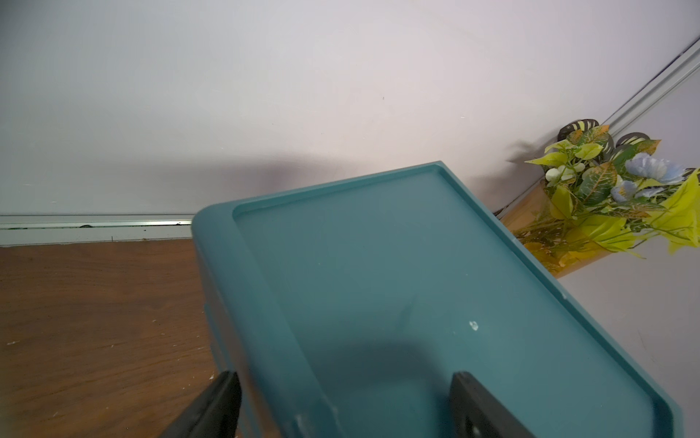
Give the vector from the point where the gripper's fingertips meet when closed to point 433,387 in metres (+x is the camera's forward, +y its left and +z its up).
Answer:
(0.007, -0.035, -0.010)

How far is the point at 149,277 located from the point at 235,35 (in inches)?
9.96

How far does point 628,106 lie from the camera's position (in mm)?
470

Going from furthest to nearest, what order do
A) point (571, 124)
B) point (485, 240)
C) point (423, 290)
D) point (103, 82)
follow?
point (571, 124)
point (103, 82)
point (485, 240)
point (423, 290)

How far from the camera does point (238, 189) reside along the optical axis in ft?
1.107

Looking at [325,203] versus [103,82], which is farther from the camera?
[103,82]

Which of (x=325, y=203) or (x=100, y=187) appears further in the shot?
(x=100, y=187)

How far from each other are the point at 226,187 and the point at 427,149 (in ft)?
1.000

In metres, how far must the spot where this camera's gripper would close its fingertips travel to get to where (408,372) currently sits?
0.026

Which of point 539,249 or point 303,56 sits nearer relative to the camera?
point 303,56

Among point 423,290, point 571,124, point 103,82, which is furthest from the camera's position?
point 571,124

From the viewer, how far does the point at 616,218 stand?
1.258 feet

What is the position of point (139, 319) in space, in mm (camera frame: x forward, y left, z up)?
(254, 219, -85)

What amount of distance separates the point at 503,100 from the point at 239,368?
17.67 inches

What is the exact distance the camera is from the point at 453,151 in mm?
420

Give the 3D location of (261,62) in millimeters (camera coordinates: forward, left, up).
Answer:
(233, 84, 150)

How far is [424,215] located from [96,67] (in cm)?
28.3

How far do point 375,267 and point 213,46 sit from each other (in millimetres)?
230

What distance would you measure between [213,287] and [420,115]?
13.10 inches

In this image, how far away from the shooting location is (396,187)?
170mm

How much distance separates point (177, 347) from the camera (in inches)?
9.94

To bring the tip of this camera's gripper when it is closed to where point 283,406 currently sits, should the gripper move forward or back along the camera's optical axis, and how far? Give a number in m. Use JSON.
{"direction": "back", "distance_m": 0.019}

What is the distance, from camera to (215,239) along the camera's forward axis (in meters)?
0.100

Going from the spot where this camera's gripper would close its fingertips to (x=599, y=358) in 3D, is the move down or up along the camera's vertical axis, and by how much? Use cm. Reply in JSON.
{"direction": "down", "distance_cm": 1.9}

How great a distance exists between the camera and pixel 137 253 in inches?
11.34

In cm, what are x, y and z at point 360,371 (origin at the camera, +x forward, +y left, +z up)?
(9.7, -0.4, -5.1)

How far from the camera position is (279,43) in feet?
0.738
